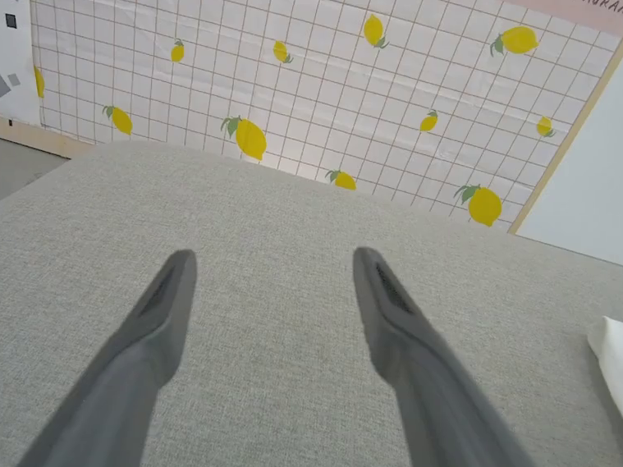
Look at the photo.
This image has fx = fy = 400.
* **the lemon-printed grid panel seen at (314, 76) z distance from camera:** 91.9 cm.
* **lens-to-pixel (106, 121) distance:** 101.2 cm.
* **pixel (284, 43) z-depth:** 88.5 cm.
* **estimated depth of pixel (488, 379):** 28.1 cm.
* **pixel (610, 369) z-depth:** 30.9 cm.
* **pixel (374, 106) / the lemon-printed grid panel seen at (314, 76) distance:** 15.2 cm.
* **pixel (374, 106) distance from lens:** 94.2 cm.
